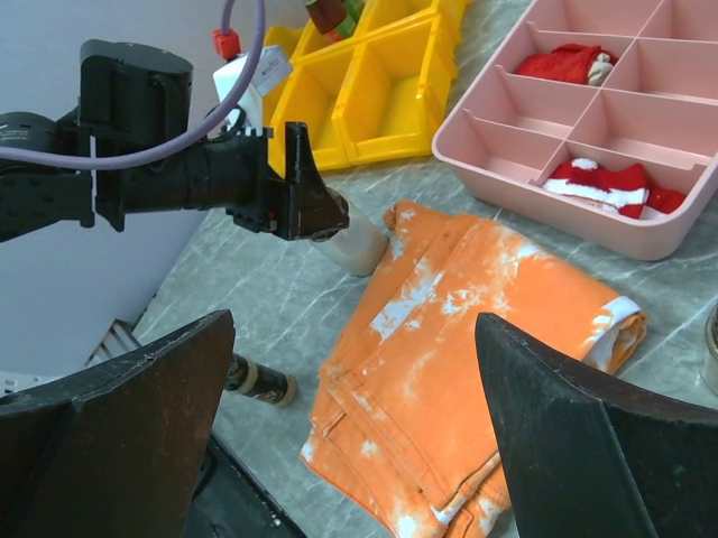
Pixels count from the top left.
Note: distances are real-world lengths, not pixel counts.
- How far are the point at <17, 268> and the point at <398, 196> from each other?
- 58.0 cm
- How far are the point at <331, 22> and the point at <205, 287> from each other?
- 44.3 cm
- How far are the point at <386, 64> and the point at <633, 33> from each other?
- 31.0 cm
